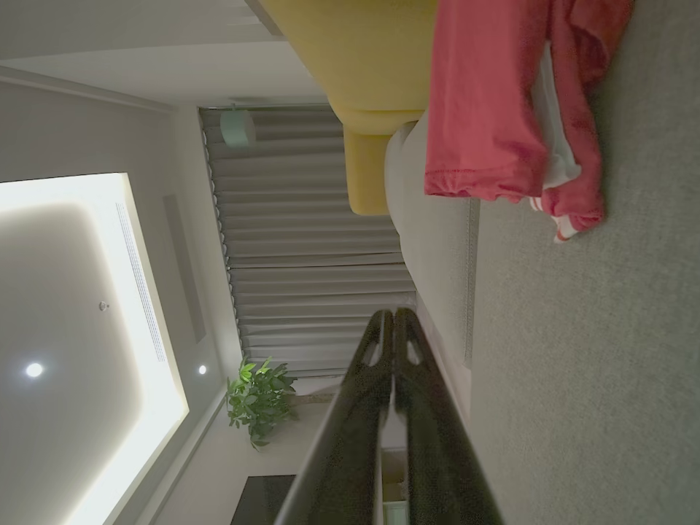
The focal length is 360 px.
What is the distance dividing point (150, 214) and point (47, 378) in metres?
1.522

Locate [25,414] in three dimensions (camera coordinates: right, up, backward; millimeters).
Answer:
(-1739, -817, -1992)

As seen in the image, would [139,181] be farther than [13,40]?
Yes

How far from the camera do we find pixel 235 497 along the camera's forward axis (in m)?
2.767

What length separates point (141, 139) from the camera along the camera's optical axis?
10.355 ft

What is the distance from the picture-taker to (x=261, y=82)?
99.18 inches

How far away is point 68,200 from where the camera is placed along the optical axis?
239.1 centimetres

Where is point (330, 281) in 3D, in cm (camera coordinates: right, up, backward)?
(-20.2, -21.3, -394.9)

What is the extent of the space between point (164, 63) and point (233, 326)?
106.29 inches

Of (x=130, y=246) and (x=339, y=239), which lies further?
(x=339, y=239)

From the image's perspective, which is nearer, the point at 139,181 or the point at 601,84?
the point at 601,84

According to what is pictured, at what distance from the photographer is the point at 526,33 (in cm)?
15.4

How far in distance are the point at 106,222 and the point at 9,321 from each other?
922mm

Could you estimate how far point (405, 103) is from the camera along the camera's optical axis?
1.297m

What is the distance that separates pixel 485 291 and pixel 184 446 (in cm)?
373.3

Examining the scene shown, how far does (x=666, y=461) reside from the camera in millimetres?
118

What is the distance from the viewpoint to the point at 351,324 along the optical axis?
4072mm

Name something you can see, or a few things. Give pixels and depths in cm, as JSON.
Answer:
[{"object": "garment", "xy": [499, 102], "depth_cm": 17.4}]
